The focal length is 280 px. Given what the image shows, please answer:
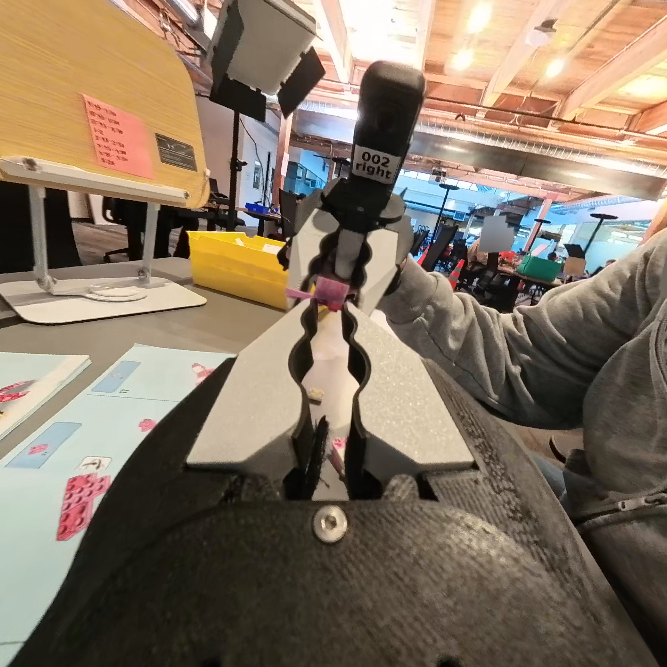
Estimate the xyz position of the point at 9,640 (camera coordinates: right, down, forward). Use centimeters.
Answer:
(-11.8, 11.2, 10.2)

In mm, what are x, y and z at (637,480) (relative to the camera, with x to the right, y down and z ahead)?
(239, 116, 220)

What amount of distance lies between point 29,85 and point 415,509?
50.9 centimetres

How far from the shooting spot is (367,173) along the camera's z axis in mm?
250

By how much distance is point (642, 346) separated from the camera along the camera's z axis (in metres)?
0.252

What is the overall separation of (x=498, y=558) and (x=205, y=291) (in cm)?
59.1

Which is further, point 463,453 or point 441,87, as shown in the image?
point 441,87

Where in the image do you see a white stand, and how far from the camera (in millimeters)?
(90, 182), 336 millimeters

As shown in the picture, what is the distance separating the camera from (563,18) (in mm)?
3123

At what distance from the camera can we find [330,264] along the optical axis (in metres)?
0.269

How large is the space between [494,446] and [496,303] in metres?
5.021

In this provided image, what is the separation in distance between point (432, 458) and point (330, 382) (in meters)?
0.281

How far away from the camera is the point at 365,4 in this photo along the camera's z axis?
11.862 ft

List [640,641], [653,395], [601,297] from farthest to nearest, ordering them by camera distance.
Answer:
[601,297]
[653,395]
[640,641]

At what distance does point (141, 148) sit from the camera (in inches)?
15.90

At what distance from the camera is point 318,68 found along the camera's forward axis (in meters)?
0.751

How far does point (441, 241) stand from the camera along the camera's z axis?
2.215 meters

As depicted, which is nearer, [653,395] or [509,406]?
[653,395]
